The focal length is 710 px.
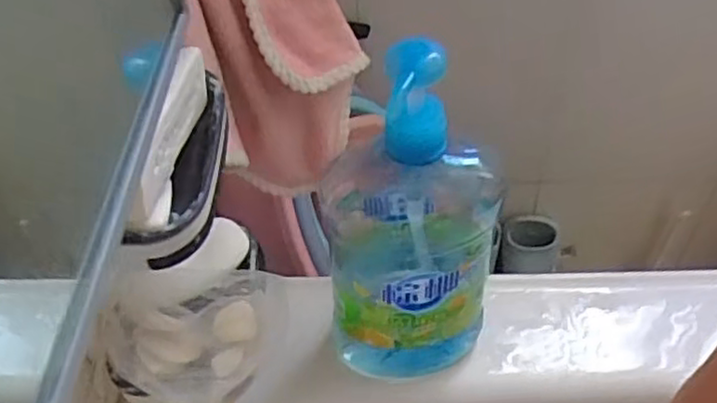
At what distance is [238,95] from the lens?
54.7 centimetres

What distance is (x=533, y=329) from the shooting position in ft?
1.862

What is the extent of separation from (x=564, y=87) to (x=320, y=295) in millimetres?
670

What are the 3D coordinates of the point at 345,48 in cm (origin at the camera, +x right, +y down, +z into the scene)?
(-1.1, -12.1, 55.8)

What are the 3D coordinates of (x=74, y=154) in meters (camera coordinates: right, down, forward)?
(-0.521, -0.086, 1.299)

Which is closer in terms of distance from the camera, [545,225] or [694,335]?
[694,335]

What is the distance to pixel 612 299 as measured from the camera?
0.578m

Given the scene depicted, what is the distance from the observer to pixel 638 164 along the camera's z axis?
1182mm

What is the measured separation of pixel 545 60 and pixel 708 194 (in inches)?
15.89

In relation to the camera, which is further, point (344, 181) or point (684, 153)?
point (684, 153)

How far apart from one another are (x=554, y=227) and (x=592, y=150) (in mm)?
162

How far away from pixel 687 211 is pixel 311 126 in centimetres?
89.4

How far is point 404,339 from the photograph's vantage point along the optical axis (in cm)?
49.6

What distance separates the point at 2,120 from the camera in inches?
47.67

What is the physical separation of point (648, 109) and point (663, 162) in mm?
114

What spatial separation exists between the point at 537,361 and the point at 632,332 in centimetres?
8.0

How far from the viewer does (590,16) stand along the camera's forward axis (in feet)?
3.274

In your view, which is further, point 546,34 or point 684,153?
point 684,153

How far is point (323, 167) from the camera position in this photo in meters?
0.621

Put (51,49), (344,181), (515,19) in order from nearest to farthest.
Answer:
(344,181)
(515,19)
(51,49)

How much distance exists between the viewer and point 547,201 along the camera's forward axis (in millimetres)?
1229

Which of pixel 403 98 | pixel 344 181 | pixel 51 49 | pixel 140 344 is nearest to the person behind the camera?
pixel 403 98

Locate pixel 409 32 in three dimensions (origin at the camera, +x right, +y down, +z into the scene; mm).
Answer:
(72, -240, 1002)
